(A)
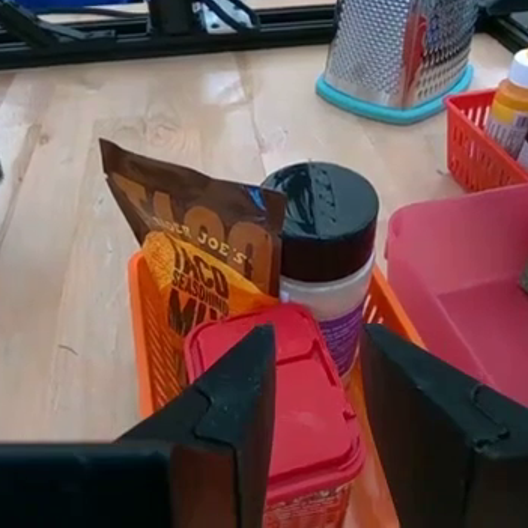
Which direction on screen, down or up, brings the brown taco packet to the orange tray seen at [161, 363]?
down
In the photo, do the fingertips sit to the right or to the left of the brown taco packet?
right
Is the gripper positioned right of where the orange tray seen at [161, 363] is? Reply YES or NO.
YES
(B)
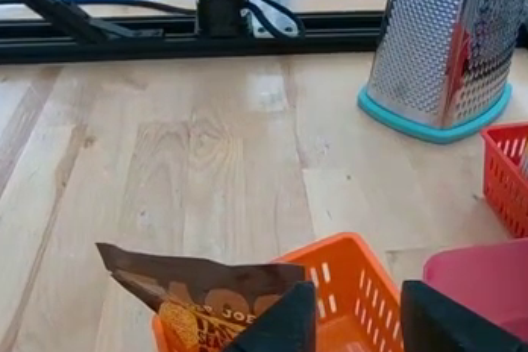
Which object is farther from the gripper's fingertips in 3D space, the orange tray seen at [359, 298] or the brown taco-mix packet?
the orange tray
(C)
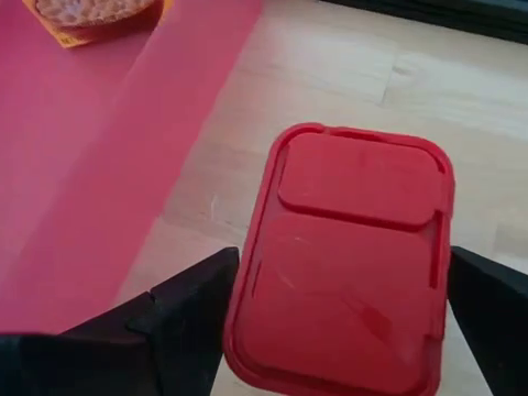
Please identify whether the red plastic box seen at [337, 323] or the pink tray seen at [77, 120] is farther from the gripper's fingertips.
the pink tray
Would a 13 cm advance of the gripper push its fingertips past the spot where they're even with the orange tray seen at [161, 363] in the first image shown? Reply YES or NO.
YES
